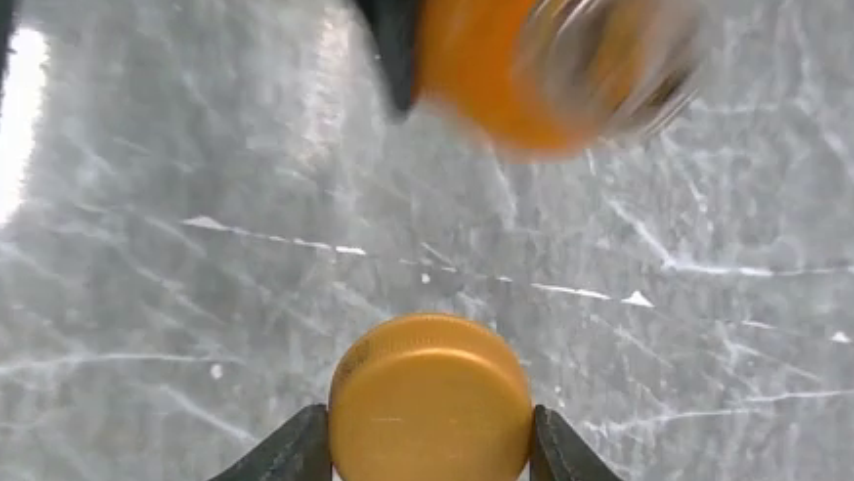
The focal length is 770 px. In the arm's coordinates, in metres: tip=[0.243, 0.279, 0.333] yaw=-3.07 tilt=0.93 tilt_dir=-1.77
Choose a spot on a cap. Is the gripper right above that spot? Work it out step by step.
Cap: at (430, 417)
Going straight down, the gripper lands at: (428, 427)
Error right in the picture ≈ -0.002 m
Error up in the picture ≈ 0.002 m
Picture right, in the arm's axes = (cos(yaw), sin(yaw)) = (cos(-3.07), sin(-3.07)) = (-0.997, -0.072)
Picture up, in the arm's axes = (-sin(yaw), cos(yaw)) = (0.072, -0.997)
Move = error right × picture right + error up × picture up = -0.002 × (-0.997, -0.072) + 0.002 × (0.072, -0.997) = (0.002, -0.002) m
New position = tip + move = (0.243, 0.279) + (0.002, -0.002) = (0.245, 0.277) m
Length of the move = √(0.002² + (-0.002)²) = 0.003 m
Lined up (within 0.02 m)? 0.003 < 0.02, so yes
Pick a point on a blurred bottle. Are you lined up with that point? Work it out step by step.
Blurred bottle: at (550, 36)
Going straight down, the gripper lands at: (428, 427)
Error right in the picture ≈ 0.036 m
Error up in the picture ≈ 0.088 m
Picture right, in the arm's axes = (cos(yaw), sin(yaw)) = (cos(-3.07), sin(-3.07)) = (-0.997, -0.072)
Picture up, in the arm's axes = (-sin(yaw), cos(yaw)) = (0.072, -0.997)
Move = error right × picture right + error up × picture up = 0.036 × (-0.997, -0.072) + 0.088 × (0.072, -0.997) = (-0.030, -0.090) m
New position = tip + move = (0.243, 0.279) + (-0.030, -0.090) = (0.213, 0.189) m
Length of the move = √((-0.030)² + (-0.090)²) = 0.095 m
Lined up (within 0.02 m)? 0.095 ≥ 0.02, so no
